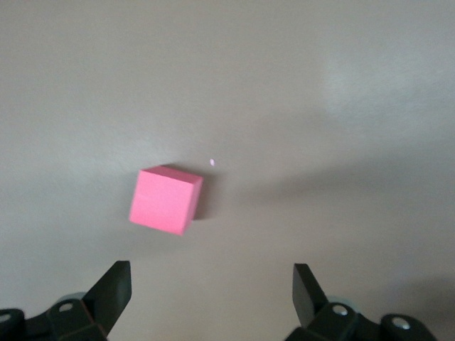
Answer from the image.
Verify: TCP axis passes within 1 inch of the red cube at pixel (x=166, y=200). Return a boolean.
False

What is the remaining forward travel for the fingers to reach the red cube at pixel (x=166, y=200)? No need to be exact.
13 centimeters.

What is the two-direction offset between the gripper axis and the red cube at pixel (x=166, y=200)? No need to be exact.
Left by 6 centimeters, up by 2 centimeters.

